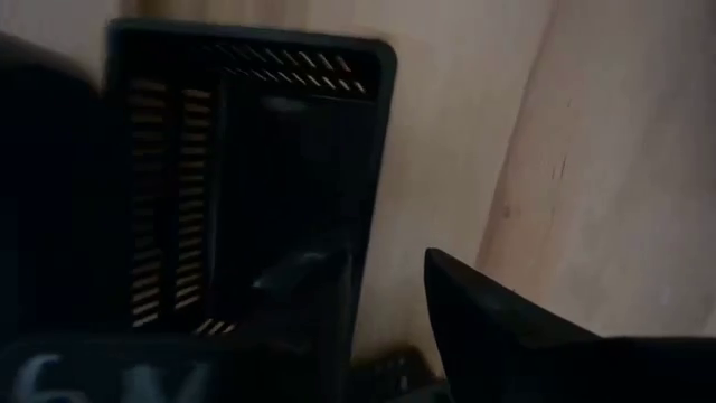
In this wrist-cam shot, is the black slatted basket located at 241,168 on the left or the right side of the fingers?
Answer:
Left, judging by the image.
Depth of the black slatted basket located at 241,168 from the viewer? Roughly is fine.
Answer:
The depth is 19 centimeters.
